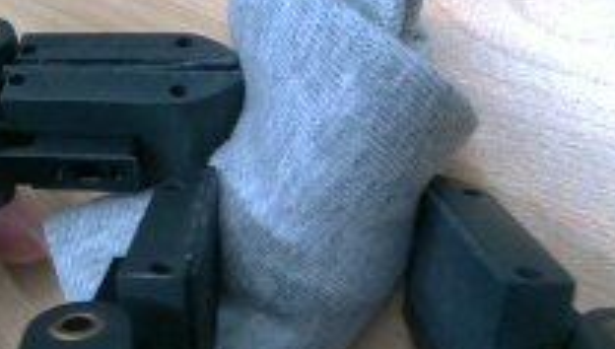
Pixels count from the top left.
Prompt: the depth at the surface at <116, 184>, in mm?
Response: 108 mm

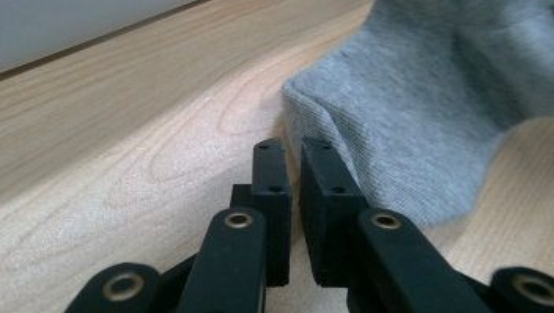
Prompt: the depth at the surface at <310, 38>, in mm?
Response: 162 mm

